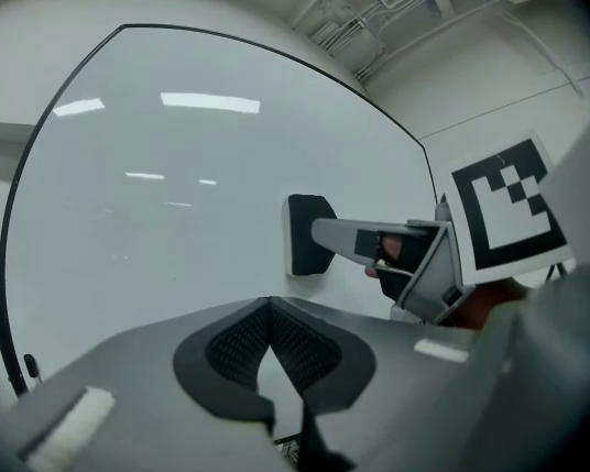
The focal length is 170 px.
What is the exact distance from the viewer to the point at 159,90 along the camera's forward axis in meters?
0.15

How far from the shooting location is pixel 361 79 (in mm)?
1330

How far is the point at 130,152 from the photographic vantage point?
0.14 metres

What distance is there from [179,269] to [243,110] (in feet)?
0.87

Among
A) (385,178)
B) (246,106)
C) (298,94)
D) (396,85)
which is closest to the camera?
(246,106)

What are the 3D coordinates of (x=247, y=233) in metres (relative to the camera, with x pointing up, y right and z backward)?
(0.002, -0.063, -0.214)

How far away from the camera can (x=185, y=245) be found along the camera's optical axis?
0.575 feet

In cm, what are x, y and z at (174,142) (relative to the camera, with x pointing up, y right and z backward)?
(12.7, -16.4, -17.0)

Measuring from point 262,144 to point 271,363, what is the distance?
33.5cm

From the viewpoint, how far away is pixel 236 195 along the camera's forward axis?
21.0 cm

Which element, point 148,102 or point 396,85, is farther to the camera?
point 396,85

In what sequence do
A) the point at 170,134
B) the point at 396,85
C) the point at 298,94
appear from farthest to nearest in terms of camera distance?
the point at 396,85 → the point at 298,94 → the point at 170,134

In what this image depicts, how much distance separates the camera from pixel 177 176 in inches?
6.82

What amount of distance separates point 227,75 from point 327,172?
0.27m

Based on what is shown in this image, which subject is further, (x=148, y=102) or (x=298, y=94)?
(x=298, y=94)

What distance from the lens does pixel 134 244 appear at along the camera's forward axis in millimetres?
144

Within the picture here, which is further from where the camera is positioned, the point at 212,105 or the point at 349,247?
the point at 212,105

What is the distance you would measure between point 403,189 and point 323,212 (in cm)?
37.6

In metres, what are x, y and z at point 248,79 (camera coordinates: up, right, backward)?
(0.303, -0.083, -0.232)

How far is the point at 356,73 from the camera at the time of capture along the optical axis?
127.8 cm

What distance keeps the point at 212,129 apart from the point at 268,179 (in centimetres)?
11.6

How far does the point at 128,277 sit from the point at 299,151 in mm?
318

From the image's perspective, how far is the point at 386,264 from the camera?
0.12 meters
